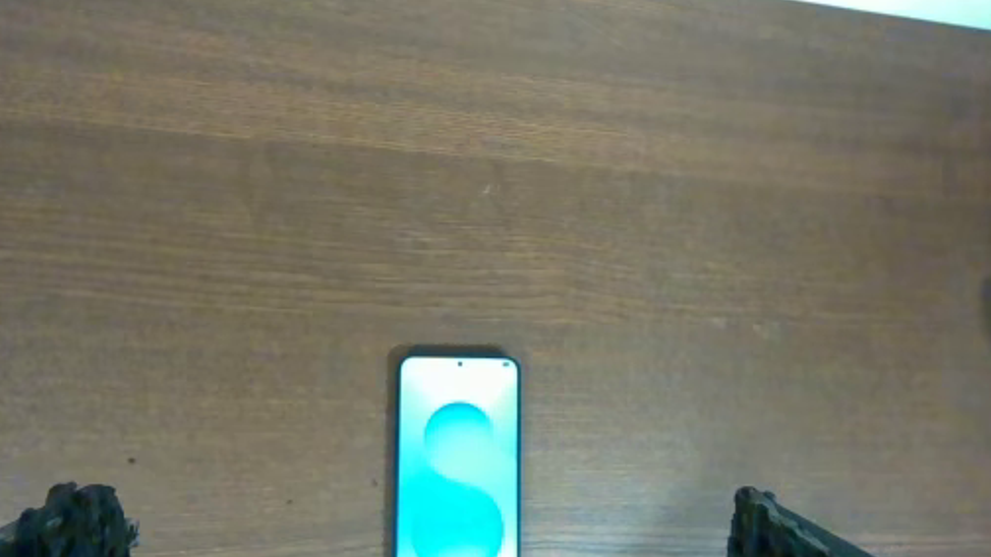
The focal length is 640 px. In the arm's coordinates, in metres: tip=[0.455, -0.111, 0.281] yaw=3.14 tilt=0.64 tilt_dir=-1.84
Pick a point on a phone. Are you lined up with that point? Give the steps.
Phone: at (459, 475)
Going straight down, the gripper lands at: (341, 436)
Offset right in the picture ≈ 0.069 m
Offset up in the picture ≈ -0.022 m
Picture right, in the arm's axes = (cos(yaw), sin(yaw)) = (cos(3.14), sin(3.14)) = (-1.000, 0.002)
Picture up, in the arm's axes = (-sin(yaw), cos(yaw)) = (-0.002, -1.000)
Move = offset right * picture right + offset up * picture up = 0.069 * (-1.000, 0.002) + (-0.022) * (-0.002, -1.000) = (-0.069, 0.022) m
New position = tip + move = (0.455, -0.111) + (-0.069, 0.022) = (0.386, -0.089) m
Distance to move = sqrt((-0.069)^2 + 0.022^2) = 0.072 m
Lined up (within 0.02 m)? 0.072 >= 0.02, so no
